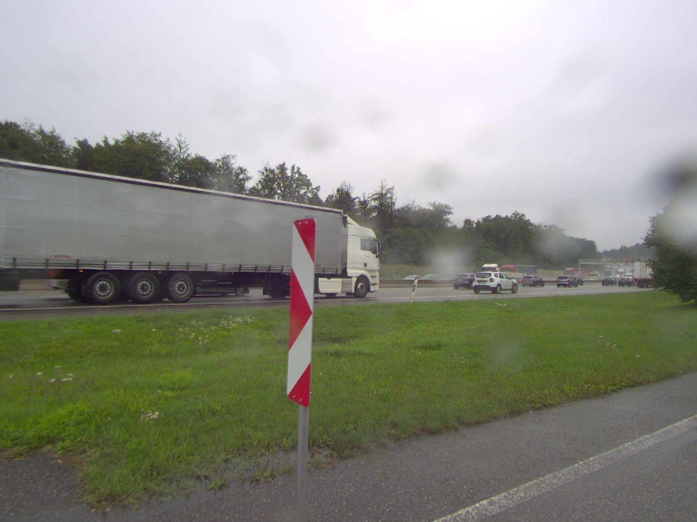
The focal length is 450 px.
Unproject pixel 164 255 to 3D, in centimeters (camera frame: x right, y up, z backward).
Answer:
(-637, 19, -1517)

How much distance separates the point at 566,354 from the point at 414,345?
2.34 meters

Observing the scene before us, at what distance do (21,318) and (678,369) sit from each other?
1180cm

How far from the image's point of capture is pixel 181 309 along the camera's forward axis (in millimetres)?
11227

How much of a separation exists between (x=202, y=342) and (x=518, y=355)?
18.9ft

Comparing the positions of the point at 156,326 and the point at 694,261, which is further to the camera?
the point at 694,261

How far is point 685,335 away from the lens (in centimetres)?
969

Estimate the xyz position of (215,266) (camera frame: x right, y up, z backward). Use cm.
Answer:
(-504, -21, -1678)

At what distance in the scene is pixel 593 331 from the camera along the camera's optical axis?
380 inches

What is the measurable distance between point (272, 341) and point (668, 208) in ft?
65.6

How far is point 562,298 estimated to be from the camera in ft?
82.7

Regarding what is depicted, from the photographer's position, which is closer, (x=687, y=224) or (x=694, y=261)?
(x=694, y=261)

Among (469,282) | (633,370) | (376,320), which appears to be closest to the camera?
(633,370)

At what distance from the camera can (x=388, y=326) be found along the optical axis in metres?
12.2

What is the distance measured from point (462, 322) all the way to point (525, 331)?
2993mm

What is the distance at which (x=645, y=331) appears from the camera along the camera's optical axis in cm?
969

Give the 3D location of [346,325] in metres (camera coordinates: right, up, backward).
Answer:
(-0.07, -1.60, -11.61)

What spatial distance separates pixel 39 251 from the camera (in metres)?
12.5

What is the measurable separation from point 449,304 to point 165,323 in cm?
1093

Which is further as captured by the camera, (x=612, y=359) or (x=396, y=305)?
(x=396, y=305)

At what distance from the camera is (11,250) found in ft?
39.3

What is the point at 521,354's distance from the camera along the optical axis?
703 centimetres

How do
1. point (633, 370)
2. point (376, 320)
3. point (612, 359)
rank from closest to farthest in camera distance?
point (633, 370) → point (612, 359) → point (376, 320)
